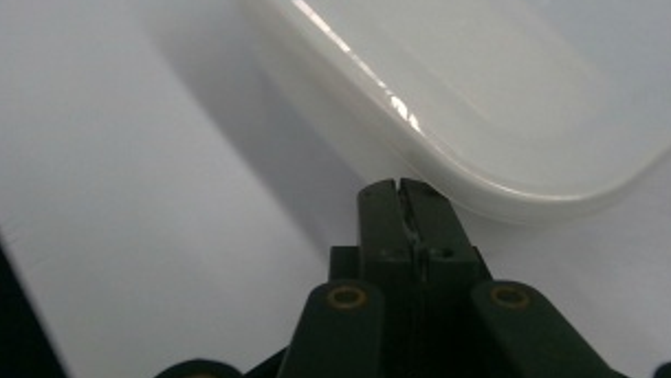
The real-world distance between the point at <146, 139> and the container at <509, 62> is approximately 13.0 centimeters.
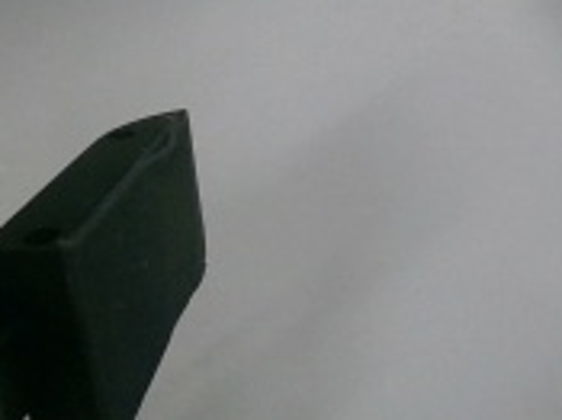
The real-world distance between the point at <544, 277> and the point at <120, 325> is approximately 13.0 centimeters.
